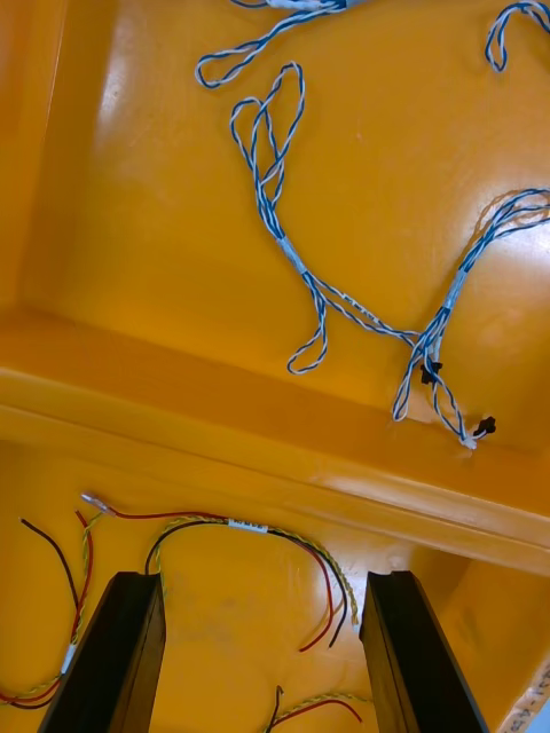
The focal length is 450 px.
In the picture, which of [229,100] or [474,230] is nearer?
[229,100]

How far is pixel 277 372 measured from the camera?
0.242 m

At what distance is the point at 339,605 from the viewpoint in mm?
288

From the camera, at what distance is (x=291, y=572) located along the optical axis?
0.279 m

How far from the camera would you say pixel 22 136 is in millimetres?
192

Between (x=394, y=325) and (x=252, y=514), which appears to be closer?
(x=394, y=325)

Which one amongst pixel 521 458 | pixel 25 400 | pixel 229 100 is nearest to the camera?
pixel 25 400

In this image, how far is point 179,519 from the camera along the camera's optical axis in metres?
0.264

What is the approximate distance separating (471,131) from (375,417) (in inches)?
5.72

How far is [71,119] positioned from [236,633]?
308 millimetres

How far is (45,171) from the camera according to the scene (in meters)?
0.209

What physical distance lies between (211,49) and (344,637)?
34.2 centimetres

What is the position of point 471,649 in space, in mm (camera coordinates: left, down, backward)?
(-123, 169, -266)

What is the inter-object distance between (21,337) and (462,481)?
20.7 centimetres

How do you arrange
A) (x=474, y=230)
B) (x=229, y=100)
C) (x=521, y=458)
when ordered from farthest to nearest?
(x=521, y=458) → (x=474, y=230) → (x=229, y=100)

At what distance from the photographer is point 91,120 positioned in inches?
8.00

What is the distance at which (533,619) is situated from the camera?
23.0cm

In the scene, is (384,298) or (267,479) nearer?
(267,479)

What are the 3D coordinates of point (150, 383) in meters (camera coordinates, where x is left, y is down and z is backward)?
(0.050, 0.007, -0.197)

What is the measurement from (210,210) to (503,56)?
14.7cm

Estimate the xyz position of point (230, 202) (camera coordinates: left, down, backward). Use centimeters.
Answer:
(1.6, -7.8, -21.5)

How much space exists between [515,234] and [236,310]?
0.144m

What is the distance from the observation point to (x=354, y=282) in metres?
0.228
